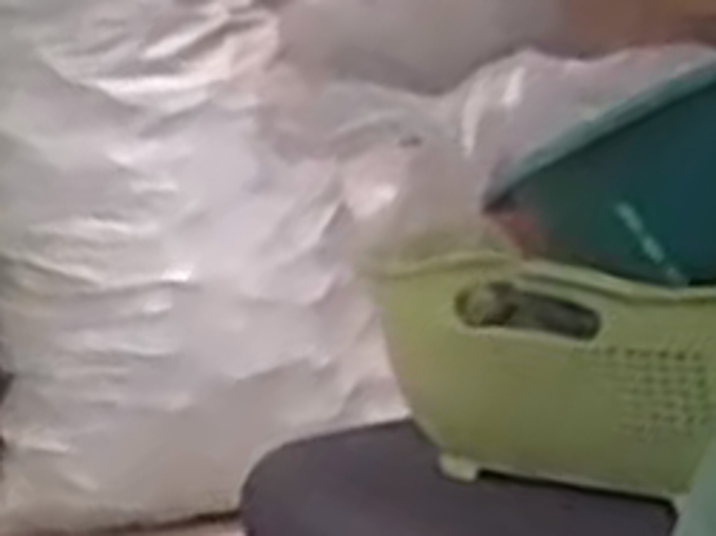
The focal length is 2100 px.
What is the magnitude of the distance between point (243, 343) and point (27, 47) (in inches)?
16.39

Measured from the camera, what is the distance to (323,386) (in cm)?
251.3

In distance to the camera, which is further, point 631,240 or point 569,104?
point 569,104

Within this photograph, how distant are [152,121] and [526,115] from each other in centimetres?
145.1

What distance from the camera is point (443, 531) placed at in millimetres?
890

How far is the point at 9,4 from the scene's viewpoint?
7.668 ft

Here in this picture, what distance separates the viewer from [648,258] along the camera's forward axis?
858 millimetres

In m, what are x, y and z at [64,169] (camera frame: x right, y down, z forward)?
(-0.332, -0.112, 2.377)

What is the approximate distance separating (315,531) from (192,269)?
1493 millimetres

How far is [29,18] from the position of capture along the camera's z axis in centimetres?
235.6

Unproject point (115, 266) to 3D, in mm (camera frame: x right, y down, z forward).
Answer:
(-277, -2, 2397)

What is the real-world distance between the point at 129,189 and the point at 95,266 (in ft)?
0.315

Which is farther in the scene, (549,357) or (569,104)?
(569,104)

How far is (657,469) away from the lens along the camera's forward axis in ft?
2.949

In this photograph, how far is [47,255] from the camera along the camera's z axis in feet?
7.906

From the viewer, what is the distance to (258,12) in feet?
8.566

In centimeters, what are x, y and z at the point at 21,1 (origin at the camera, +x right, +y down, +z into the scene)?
(-37.5, -29.7, 234.4)

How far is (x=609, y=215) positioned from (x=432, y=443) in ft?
0.554

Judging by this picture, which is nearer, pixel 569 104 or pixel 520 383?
pixel 520 383

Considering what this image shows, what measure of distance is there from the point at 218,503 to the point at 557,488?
1498mm

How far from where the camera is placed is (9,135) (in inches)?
93.11
